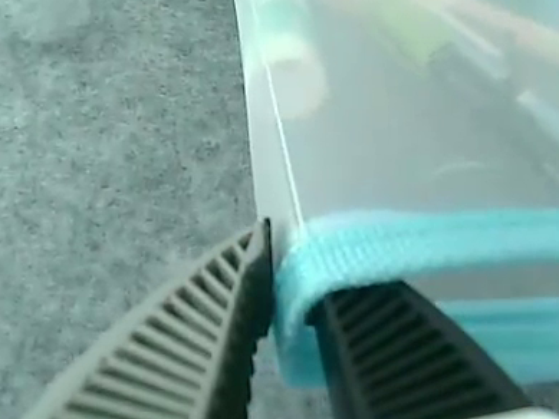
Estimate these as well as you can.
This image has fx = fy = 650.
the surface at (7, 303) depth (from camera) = 9 inches
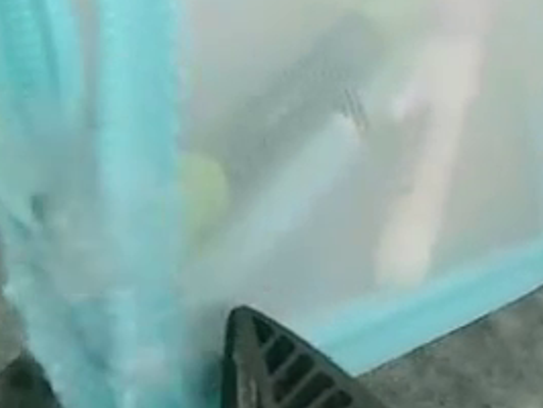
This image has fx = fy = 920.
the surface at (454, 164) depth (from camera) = 9 inches
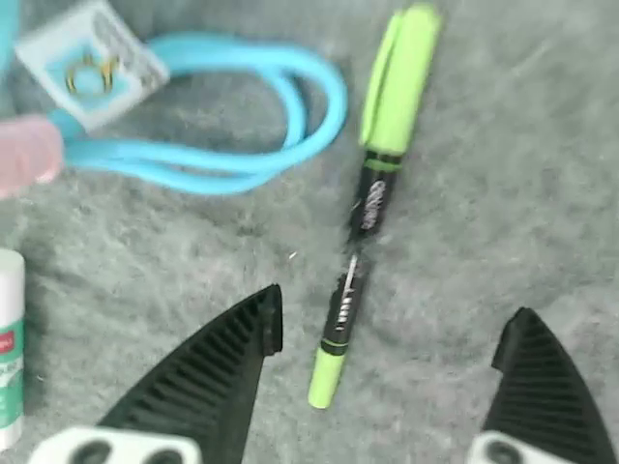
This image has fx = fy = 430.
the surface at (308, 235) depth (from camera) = 6 inches
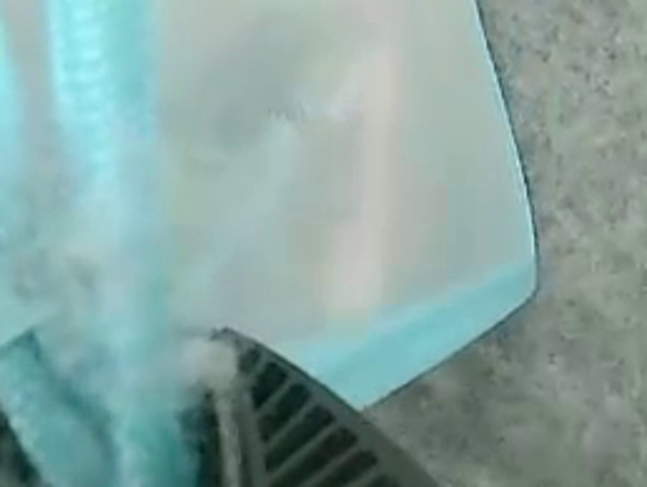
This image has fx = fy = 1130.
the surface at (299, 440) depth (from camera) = 5 inches
